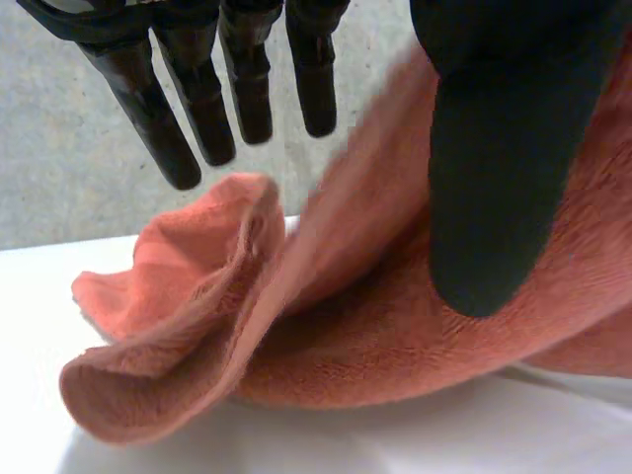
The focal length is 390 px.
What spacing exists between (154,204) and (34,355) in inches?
14.75

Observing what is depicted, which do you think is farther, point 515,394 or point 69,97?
point 69,97

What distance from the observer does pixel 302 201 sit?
26.14 inches

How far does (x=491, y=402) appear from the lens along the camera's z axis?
214 millimetres

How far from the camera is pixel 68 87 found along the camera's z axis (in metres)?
0.517

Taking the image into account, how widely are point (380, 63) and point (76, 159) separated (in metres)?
0.496

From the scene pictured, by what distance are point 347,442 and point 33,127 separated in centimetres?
57.0

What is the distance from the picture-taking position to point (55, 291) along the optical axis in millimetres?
349

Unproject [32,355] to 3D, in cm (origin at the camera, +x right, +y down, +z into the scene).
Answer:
(-17.7, 7.2, 23.9)

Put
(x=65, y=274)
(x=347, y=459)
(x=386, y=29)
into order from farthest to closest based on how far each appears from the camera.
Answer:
(x=386, y=29), (x=65, y=274), (x=347, y=459)

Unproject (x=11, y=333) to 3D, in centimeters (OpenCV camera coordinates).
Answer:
(-21.5, 6.5, 27.0)

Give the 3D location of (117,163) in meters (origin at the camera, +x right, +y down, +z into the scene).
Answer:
(-0.289, -0.111, 0.557)

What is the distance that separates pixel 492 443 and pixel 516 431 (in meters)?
0.019

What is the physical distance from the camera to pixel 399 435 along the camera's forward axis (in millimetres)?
189

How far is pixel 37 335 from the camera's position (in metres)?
0.265

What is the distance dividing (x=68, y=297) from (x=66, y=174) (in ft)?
0.934

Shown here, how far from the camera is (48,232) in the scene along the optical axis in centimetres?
54.7

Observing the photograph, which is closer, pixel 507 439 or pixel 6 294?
pixel 507 439

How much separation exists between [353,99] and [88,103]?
15.67 inches

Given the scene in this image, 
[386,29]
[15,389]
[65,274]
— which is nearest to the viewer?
[15,389]

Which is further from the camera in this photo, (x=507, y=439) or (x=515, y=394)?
(x=515, y=394)

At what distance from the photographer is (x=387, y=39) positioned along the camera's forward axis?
649 mm

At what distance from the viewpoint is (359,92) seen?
2.144ft
